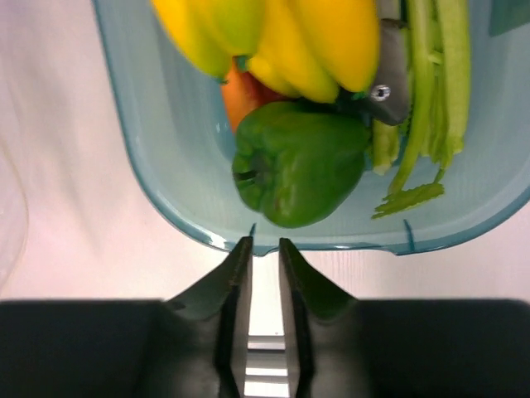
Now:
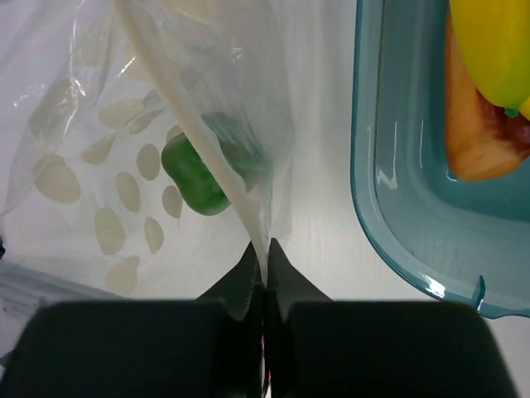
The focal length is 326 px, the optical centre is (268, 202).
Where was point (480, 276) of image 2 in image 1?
[254, 223]
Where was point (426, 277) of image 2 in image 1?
[208, 232]
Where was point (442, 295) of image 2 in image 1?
[223, 246]
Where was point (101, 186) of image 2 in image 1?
out of view
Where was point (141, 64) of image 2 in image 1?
out of view
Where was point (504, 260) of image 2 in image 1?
hidden
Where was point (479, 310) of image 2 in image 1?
[250, 251]
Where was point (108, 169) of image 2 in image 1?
out of view
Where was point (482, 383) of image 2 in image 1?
on the gripper
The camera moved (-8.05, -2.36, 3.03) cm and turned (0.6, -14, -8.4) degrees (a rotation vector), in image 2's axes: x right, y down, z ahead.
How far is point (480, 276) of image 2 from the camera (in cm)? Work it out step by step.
In image 1: (254, 223)
Lens distortion: small
Corrected for the turn = (254, 223) rotated by (-0.6, 14, 8.4) degrees = (331, 230)
Parallax in x = 331 − 480 = -149 px
Pixels from centre = 331 − 268 = 63 px
Depth = (focal length × move right − pixels from centre × move ahead) ÷ parallax = (326 × (-8.05) − 63 × 3.03) ÷ (-149) = (-2624.3 − 190.89) ÷ (-149) = -2815.19 ÷ (-149) = 18.9 cm
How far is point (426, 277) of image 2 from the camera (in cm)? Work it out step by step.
In image 1: (208, 232)
Lens distortion: small
Corrected for the turn = (208, 232) rotated by (-0.6, 14, 8.4) degrees = (284, 232)
Parallax in x = 284 − 426 = -142 px
Pixels from centre = 284 − 268 = 16 px
Depth = (focal length × move right − pixels from centre × move ahead) ÷ parallax = (326 × (-8.05) − 16 × 3.03) ÷ (-142) = (-2624.3 − 48.48) ÷ (-142) = -2672.78 ÷ (-142) = 18.8 cm
